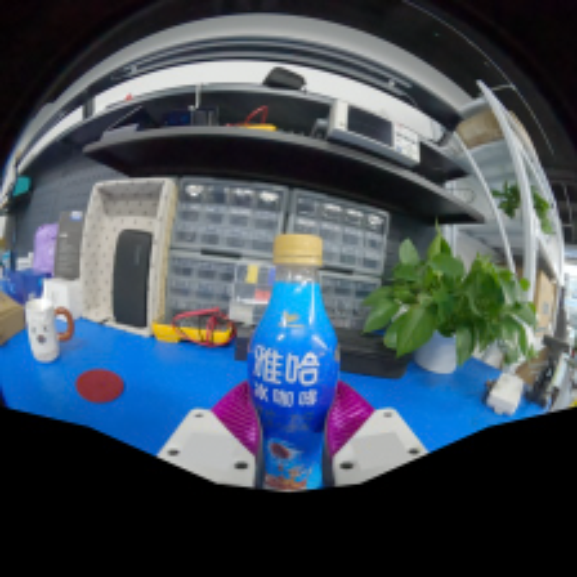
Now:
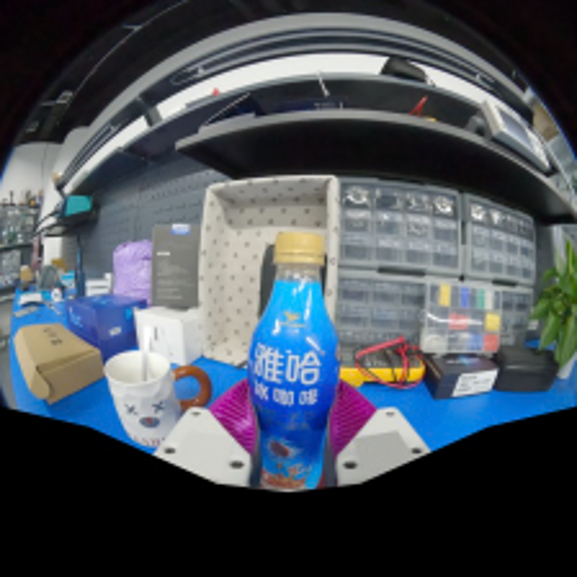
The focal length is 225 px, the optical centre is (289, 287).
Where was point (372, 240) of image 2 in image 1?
[199, 228]
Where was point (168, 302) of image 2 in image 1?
[63, 274]
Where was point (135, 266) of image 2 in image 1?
[47, 245]
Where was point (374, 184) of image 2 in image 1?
[209, 182]
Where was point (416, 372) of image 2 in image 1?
[220, 334]
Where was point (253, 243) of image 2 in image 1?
[118, 228]
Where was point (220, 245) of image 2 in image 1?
[97, 230]
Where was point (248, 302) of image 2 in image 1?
[112, 275]
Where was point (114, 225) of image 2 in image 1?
[40, 206]
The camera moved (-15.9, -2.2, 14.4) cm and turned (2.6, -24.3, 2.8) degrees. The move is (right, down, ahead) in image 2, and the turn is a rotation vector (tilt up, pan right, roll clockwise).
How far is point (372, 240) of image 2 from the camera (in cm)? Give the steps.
In image 1: (199, 228)
Lens distortion: too large to triangulate
Estimated depth: about 41.3 cm
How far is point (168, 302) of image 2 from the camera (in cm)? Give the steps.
In image 1: (63, 274)
Lens distortion: too large to triangulate
Estimated depth: about 46.7 cm
